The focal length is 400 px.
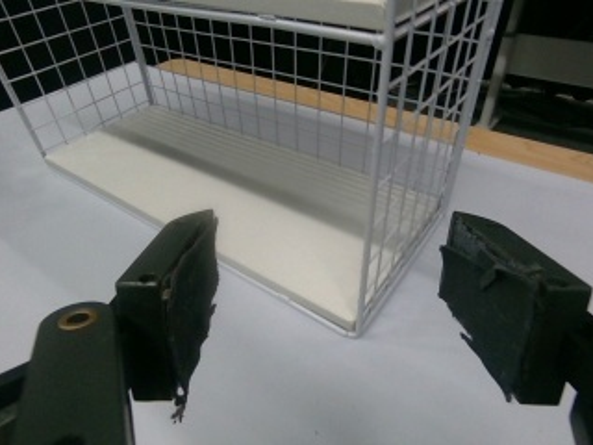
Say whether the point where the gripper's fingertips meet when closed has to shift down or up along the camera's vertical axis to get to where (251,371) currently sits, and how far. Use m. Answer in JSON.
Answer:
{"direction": "down", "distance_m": 0.084}

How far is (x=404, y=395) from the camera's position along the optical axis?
0.23m

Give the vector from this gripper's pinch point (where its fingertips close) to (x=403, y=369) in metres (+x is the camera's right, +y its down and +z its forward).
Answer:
(0.058, 0.082, 0.134)

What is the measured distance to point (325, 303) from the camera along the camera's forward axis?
0.27 meters

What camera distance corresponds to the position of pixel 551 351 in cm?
7.2

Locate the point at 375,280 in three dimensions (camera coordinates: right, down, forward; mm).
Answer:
(52, 39, 270)

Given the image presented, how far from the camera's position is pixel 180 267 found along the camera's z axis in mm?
75

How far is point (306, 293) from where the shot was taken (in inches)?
10.93

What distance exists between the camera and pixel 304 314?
27.9 cm

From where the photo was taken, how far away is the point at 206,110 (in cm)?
52.0

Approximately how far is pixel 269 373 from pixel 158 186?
0.724 ft

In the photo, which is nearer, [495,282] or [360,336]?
[495,282]

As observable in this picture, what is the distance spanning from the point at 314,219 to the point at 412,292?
9.7 cm

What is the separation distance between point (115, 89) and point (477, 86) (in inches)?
20.56

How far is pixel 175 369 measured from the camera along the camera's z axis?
7.3 centimetres

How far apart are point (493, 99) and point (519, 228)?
147.6 centimetres

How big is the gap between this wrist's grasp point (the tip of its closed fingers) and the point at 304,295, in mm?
170

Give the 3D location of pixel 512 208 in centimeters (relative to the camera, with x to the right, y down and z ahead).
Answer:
(19.2, -1.2, 36.0)

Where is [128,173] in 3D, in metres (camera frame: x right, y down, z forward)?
(-0.169, -0.050, 0.403)

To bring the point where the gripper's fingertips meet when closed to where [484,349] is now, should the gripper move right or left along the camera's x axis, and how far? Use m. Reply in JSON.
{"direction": "right", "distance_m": 0.033}

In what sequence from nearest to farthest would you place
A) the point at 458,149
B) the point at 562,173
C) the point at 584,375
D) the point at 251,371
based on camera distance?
the point at 584,375, the point at 251,371, the point at 458,149, the point at 562,173

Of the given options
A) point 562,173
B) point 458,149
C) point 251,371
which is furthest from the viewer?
point 562,173

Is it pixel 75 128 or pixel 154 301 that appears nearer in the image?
pixel 154 301

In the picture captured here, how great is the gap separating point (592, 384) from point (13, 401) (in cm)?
9.1

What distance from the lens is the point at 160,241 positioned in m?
0.08

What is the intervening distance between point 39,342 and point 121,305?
0.01 meters
